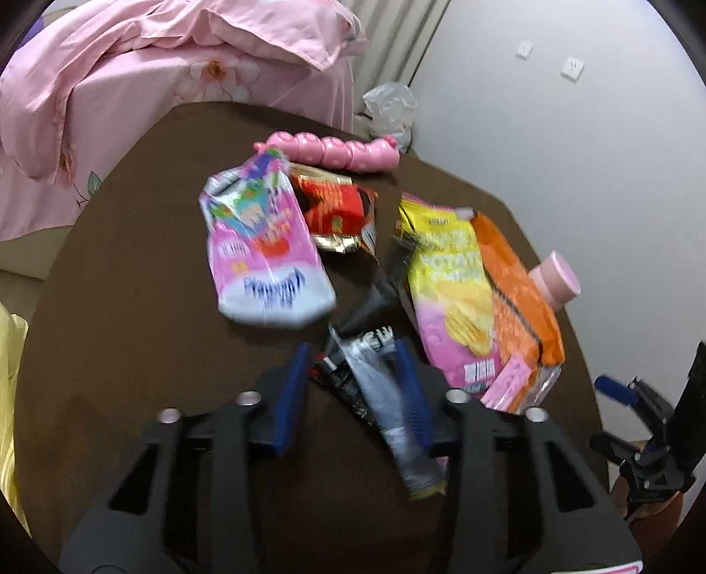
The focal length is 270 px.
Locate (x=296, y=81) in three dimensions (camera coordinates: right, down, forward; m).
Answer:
(-0.062, -0.234, 0.249)

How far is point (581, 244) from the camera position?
1.868 ft

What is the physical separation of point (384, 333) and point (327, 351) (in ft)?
0.094

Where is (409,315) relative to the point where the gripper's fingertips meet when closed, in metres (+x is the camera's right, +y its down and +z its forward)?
(0.030, -0.018, 0.004)

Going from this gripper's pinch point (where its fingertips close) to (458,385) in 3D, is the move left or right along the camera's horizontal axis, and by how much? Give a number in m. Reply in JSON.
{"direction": "right", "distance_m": 0.054}

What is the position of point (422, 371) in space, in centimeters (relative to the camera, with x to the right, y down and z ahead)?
(2.6, 3.2, 9.3)

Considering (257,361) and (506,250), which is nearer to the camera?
(257,361)

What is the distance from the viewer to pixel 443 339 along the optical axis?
0.426 ft

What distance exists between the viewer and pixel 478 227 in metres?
0.195

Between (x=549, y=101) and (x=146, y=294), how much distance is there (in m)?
1.145

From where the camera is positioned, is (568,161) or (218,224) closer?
(218,224)

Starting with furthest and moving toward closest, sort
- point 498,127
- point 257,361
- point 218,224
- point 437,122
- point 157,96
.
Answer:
point 437,122
point 498,127
point 157,96
point 218,224
point 257,361

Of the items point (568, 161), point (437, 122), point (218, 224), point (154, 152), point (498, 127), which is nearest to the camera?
point (218, 224)

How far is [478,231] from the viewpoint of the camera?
196 mm

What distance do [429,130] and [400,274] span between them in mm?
1615

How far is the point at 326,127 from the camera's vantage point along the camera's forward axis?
0.951 feet

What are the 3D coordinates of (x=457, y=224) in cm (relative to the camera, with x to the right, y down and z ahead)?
(6.9, -3.8, 16.3)

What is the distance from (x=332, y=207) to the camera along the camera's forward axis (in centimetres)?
15.2

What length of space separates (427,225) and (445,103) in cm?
154.4

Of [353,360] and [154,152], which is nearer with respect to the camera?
[353,360]

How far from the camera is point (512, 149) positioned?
2.697ft

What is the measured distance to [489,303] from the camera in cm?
14.5

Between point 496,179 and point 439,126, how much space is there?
1.964 feet

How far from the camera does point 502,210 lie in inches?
15.49

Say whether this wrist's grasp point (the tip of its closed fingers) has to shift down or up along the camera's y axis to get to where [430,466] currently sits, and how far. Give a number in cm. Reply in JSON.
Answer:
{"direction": "down", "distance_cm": 4.0}

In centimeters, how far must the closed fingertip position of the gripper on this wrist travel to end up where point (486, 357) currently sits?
7.5

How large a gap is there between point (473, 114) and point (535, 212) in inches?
24.69
